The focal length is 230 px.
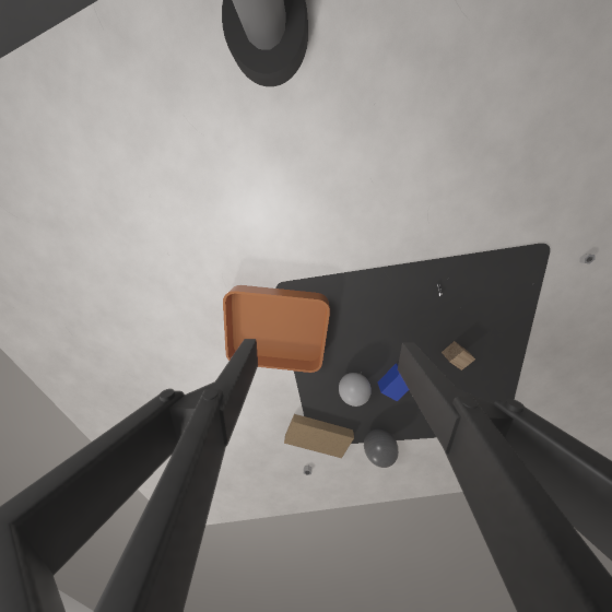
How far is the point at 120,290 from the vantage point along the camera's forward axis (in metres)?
0.39

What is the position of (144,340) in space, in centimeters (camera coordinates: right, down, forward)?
(-29.9, 6.4, 42.3)

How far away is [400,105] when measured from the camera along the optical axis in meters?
0.27

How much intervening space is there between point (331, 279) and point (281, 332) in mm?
128

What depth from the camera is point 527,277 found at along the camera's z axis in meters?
0.34

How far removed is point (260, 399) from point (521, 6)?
25.18 inches

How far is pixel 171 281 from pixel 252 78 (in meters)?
0.30

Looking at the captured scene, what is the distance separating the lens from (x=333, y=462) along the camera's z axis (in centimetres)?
53.6

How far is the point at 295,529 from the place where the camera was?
2106 mm

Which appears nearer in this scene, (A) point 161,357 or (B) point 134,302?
(B) point 134,302

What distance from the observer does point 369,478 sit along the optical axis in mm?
553

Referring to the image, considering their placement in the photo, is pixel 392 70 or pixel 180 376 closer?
pixel 392 70

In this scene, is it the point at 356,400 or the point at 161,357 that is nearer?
the point at 356,400

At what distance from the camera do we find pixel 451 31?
247 mm

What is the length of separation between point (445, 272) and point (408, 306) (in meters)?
0.07

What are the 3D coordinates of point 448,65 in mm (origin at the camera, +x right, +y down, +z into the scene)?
(161, -273, 258)

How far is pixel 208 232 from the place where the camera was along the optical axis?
1.119 ft
